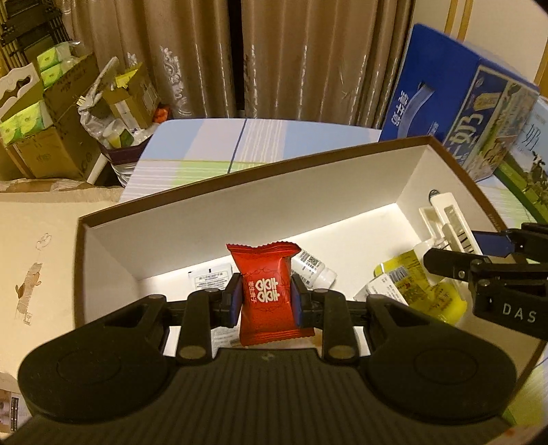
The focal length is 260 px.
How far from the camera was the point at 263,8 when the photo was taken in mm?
869

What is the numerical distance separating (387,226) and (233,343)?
0.740ft

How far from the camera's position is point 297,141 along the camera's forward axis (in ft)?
1.276

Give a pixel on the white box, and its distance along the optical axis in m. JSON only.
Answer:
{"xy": [240, 205], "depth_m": 0.208}

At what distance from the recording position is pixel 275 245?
14.9 centimetres

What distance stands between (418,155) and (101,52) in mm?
1599

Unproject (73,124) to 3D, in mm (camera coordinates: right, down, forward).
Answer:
(-697, -336, 675)

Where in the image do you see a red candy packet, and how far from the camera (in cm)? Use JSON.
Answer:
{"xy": [265, 291], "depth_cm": 13.6}

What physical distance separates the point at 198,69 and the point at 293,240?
3.988ft

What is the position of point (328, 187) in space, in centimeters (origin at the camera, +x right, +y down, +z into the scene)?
(5.5, -2.8, 23.0)

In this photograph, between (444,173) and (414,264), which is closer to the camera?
(444,173)

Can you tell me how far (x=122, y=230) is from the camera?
7.02 inches

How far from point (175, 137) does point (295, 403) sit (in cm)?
42.1

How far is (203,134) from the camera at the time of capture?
0.398 meters

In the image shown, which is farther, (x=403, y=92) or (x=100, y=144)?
(x=100, y=144)

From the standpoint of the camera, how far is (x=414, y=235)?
0.948 ft

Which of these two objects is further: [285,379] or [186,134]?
[186,134]

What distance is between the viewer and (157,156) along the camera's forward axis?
36.4 centimetres

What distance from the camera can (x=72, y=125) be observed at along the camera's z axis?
2.188 feet
